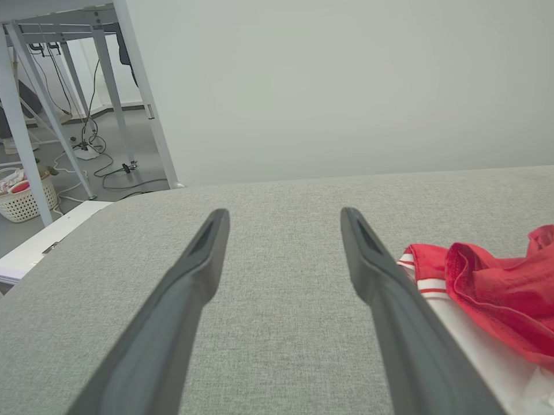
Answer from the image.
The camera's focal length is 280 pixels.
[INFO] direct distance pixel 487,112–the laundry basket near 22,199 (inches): 64.7
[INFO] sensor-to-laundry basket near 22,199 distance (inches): 45.1
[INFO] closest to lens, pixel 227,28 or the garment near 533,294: garment near 533,294
